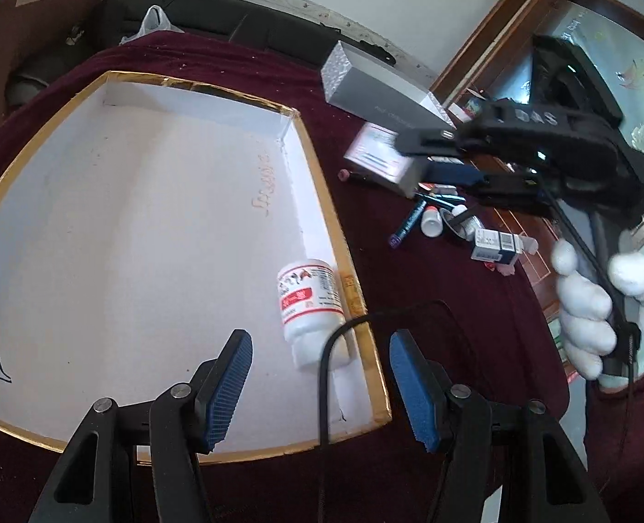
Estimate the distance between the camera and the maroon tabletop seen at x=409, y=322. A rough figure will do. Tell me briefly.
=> Around 0.23 m.
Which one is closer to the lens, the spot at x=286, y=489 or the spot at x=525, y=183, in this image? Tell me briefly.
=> It's the spot at x=286, y=489.
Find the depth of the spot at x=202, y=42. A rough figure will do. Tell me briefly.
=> It's about 0.44 m away.
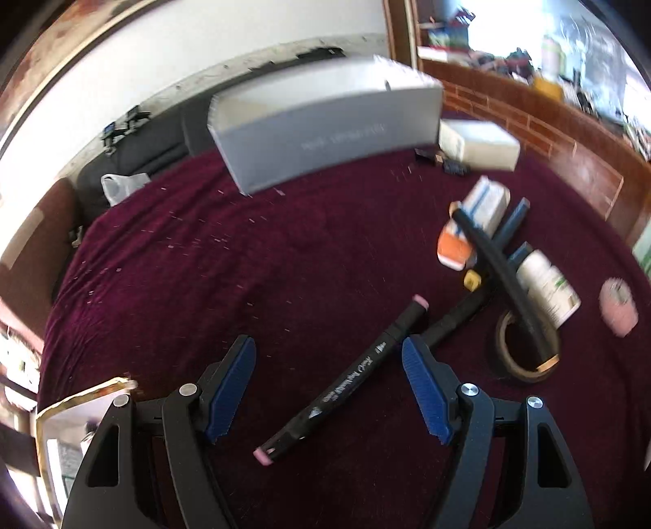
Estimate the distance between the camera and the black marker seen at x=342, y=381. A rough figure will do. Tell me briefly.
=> Around 0.14 m.
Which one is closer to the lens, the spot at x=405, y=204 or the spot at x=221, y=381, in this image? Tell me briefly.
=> It's the spot at x=221, y=381.
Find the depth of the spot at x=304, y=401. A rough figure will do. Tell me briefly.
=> It's about 0.14 m away.
